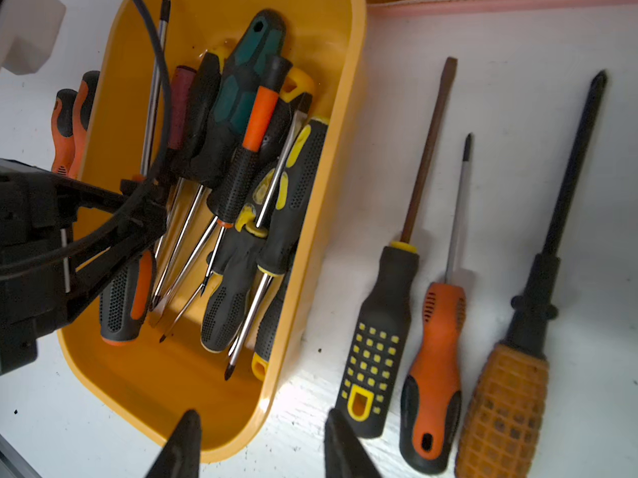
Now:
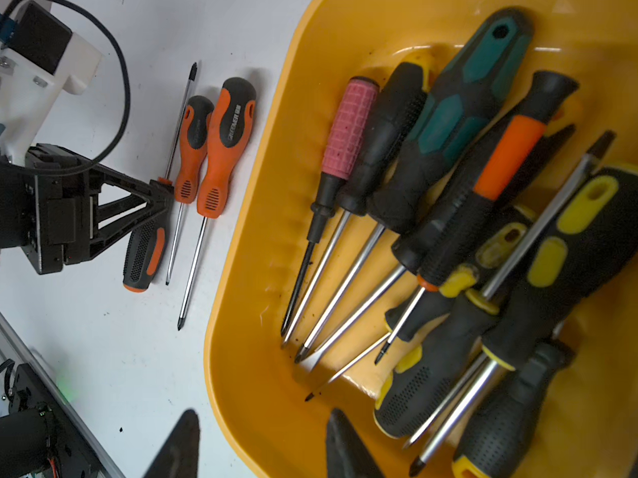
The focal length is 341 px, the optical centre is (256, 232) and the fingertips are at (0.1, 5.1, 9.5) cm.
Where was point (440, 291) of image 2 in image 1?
[235, 227]
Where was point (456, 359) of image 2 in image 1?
[242, 276]
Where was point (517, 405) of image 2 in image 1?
[280, 302]
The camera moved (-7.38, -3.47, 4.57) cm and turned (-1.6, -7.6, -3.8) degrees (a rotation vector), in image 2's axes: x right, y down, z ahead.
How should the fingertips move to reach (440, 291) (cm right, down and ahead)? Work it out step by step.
Match in image 1: (235, 227)
Lens distortion: small
Corrected for the turn = (235, 227) rotated by (1.6, 7.6, 3.8) degrees = (281, 218)
Parallax in x = 281 − 440 = -159 px
Pixels from centre = 281 − 256 = 25 px
Depth = (focal length × move right − pixels from centre × move ahead) ÷ parallax = (341 × (-7.38) − 25 × 4.57) ÷ (-159) = (-2516.58 − 114.25) ÷ (-159) = -2630.83 ÷ (-159) = 16.5 cm
Right of the camera ≈ 8.9 cm
Down from the camera ≈ 2.7 cm
From the fingertips = (right, down, depth) − fingertips = (8.9, 2.7, 16.5) − (0.1, 5.1, 9.5) = (8.8, -2.4, 7.0) cm
If I closed now, would that point be between the fingertips? no
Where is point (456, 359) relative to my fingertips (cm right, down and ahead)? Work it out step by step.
Match in image 1: (242, 276)
Lens distortion: small
Corrected for the turn = (242, 276) rotated by (1.6, 7.6, 3.8) degrees = (285, 267)
Parallax in x = 285 − 456 = -171 px
Pixels from centre = 285 − 256 = 29 px
Depth = (focal length × move right − pixels from centre × move ahead) ÷ parallax = (341 × (-7.38) − 29 × 4.57) ÷ (-171) = (-2516.58 − 132.53) ÷ (-171) = -2649.11 ÷ (-171) = 15.5 cm
Right of the camera ≈ 9.1 cm
Down from the camera ≈ 5.4 cm
From the fingertips = (right, down, depth) − fingertips = (9.1, 5.4, 15.5) − (0.1, 5.1, 9.5) = (9.0, 0.3, 6.0) cm
If I closed now, would that point be between the fingertips? no
